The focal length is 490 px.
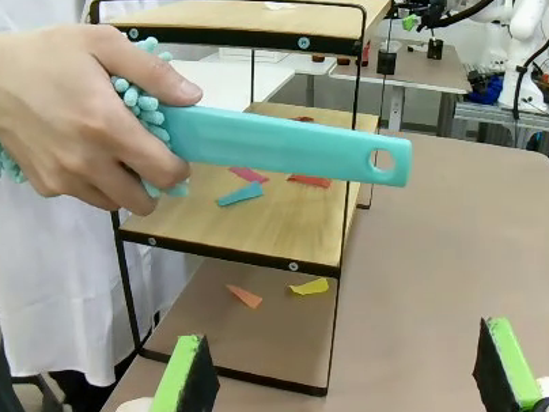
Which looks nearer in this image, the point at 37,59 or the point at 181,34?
the point at 37,59

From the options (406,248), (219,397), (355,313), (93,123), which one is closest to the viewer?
(93,123)

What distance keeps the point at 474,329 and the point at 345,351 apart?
0.534ft

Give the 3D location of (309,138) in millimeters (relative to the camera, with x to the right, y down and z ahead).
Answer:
(18, -35, 253)

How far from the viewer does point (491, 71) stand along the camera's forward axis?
85.16 inches

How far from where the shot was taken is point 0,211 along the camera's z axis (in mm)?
502

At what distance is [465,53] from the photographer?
3.125m

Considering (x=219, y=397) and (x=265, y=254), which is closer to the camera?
(x=265, y=254)

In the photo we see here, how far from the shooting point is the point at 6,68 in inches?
9.29

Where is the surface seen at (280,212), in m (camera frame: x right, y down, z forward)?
(0.006, 0.006, 0.462)

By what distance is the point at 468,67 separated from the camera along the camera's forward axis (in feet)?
10.016

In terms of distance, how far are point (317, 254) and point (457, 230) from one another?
1.395ft

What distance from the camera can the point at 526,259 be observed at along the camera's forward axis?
67.4 centimetres

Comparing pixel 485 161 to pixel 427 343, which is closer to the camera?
pixel 427 343

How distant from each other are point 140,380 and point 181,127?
326 mm

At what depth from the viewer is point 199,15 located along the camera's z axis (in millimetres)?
364

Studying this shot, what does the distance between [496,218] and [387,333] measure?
36.4cm

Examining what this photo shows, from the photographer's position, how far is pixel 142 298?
0.695 metres

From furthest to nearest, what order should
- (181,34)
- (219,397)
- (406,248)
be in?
1. (406,248)
2. (219,397)
3. (181,34)

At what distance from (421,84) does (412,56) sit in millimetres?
533

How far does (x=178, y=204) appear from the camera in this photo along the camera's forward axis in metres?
0.473

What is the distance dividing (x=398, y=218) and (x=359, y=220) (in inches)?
2.71

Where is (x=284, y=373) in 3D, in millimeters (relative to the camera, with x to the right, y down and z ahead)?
(9, 174, 496)
